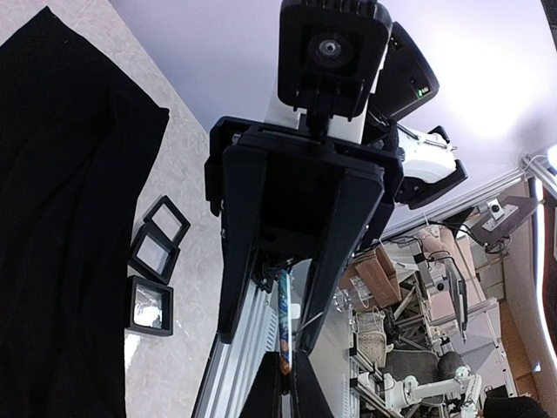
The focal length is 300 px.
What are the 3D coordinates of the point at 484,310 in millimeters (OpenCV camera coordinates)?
(2730, 1370, 3219)

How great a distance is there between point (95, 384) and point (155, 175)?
0.35 m

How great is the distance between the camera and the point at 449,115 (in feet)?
2.14

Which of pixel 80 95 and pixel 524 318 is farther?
pixel 524 318

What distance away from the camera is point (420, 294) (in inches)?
144.00

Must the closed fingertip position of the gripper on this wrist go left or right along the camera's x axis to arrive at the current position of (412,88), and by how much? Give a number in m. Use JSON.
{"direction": "right", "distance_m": 0.092}

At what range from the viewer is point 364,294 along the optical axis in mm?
1012

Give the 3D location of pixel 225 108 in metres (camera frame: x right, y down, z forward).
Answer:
(-0.125, -0.238, 0.710)

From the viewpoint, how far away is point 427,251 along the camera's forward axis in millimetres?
883

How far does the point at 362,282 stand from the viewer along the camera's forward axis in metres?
0.98

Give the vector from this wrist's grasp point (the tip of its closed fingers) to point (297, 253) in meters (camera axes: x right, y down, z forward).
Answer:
(0.010, -0.027, 0.070)

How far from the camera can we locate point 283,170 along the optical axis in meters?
0.14

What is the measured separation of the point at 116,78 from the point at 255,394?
572 mm

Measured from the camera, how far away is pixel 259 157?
0.13 metres

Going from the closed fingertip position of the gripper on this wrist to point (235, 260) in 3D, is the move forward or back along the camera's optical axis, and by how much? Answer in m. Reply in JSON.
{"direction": "forward", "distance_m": 0.029}

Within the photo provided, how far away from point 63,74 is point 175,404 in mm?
512

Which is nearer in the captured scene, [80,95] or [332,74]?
[332,74]

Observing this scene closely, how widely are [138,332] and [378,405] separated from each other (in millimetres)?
911

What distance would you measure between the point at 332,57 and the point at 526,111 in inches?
32.77

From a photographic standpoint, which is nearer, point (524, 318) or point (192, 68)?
point (192, 68)

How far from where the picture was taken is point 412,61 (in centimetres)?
17.6

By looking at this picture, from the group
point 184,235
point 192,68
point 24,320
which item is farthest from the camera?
point 192,68

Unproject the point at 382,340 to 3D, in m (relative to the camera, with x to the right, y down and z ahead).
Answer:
(0.542, 0.691, 1.403)

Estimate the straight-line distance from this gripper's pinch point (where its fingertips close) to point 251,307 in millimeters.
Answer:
498

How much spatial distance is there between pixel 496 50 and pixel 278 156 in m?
0.74

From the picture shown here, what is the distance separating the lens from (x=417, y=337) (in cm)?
325.1

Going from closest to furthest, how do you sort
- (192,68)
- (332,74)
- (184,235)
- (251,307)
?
(332,74), (184,235), (251,307), (192,68)
